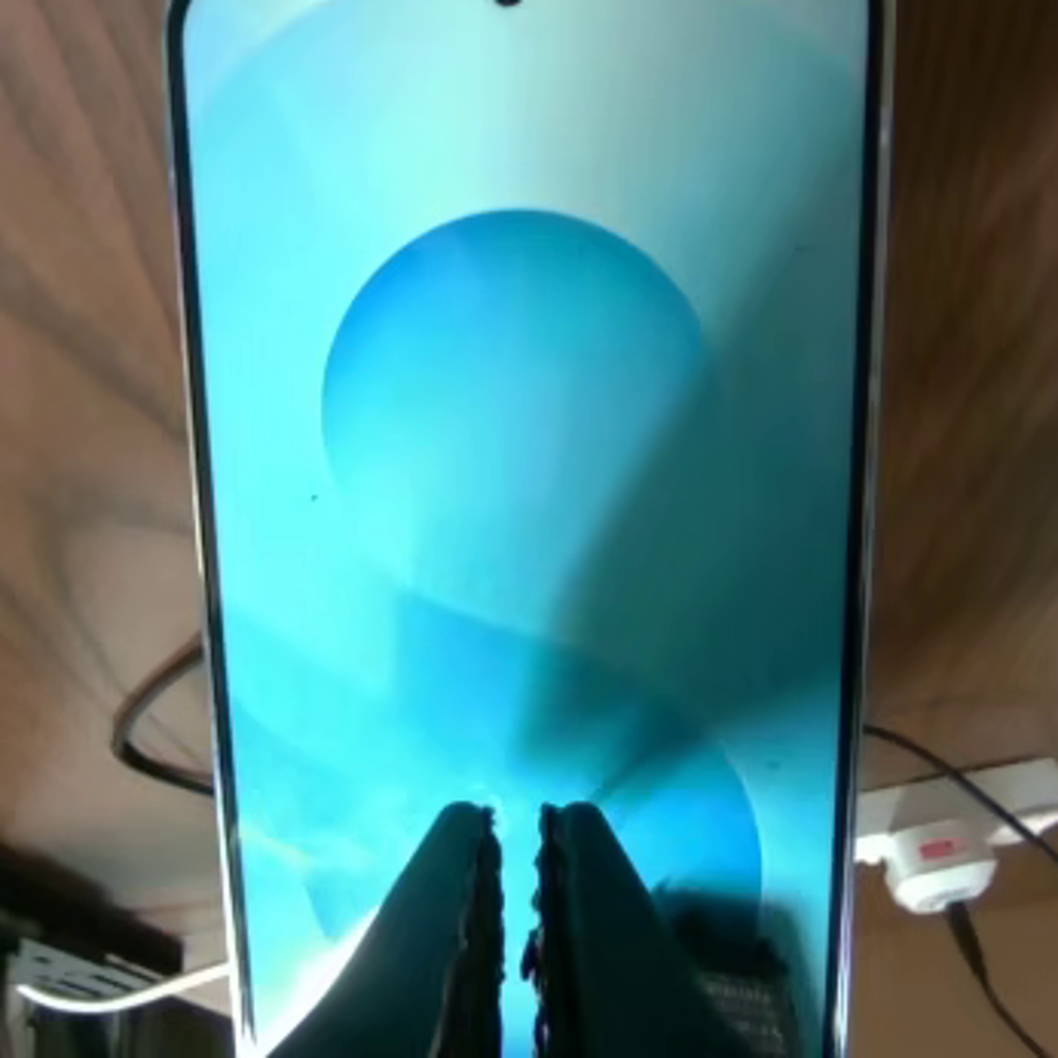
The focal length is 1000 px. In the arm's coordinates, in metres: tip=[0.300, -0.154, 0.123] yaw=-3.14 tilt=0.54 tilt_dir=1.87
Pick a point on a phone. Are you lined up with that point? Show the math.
Phone: at (527, 157)
Spot straight below the gripper: (483, 735)
Gap right in the image ~ 0.010 m
Gap up in the image ~ 0.039 m
Image right, in the arm's axes = (cos(yaw), sin(yaw)) = (cos(-3.14), sin(-3.14)) = (-1.000, -0.002)
Image up, in the arm's axes = (-sin(yaw), cos(yaw)) = (0.002, -1.000)
Move = gap right * image right + gap up * image up = 0.010 * (-1.000, -0.002) + 0.039 * (0.002, -1.000) = (-0.010, -0.039) m
Goal = tip + move = (0.300, -0.154) + (-0.010, -0.039) = (0.290, -0.193) m
Distance to move = sqrt((-0.010)**2 + (-0.039)**2) = 0.040 m
Lined up (within 0.02 m)? 0.040 >= 0.02, so no
